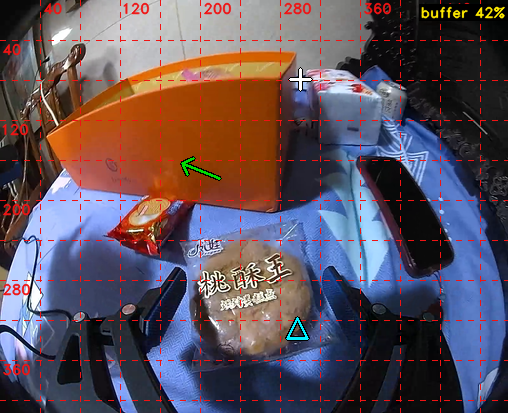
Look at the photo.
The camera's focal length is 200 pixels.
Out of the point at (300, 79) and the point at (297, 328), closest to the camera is the point at (297, 328).
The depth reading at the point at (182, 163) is 14.3 cm.
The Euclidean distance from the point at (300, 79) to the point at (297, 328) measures 46.7 cm.
